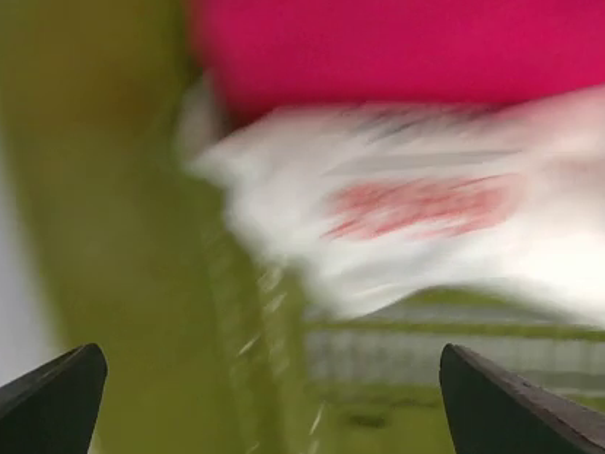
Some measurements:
- fingertip distance (the pink t-shirt near 500,15): 12.3 cm
